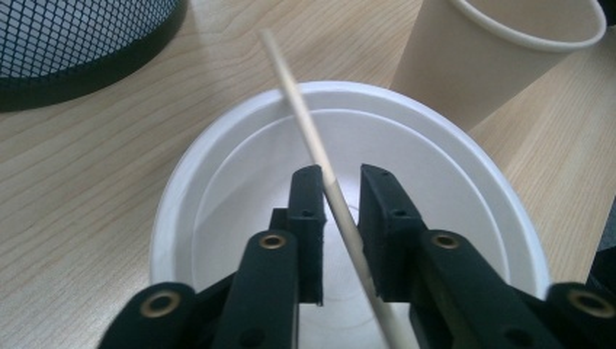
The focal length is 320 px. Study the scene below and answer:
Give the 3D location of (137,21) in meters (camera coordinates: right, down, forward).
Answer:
(-0.085, -0.077, 0.157)

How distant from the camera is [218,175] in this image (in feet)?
0.33

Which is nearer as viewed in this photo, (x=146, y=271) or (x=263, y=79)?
(x=146, y=271)

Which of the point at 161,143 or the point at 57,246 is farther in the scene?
the point at 161,143

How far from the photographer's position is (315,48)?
0.689ft

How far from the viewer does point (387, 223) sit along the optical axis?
75 mm

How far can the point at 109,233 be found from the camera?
5.19 inches

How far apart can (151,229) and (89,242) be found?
0.079 ft

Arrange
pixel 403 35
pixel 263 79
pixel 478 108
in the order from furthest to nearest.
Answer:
pixel 403 35 > pixel 263 79 > pixel 478 108

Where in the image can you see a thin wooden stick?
(308, 137)

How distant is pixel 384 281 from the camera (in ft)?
0.26

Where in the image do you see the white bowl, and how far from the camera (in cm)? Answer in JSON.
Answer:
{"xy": [218, 167], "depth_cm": 10.1}

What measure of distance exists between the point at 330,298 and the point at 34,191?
0.14 meters

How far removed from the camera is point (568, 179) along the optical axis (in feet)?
0.64

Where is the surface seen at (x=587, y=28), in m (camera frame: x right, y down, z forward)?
(0.116, -0.060, 0.129)

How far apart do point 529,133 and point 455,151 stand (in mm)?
117

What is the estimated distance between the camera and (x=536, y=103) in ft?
0.74

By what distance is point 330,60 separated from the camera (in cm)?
20.7
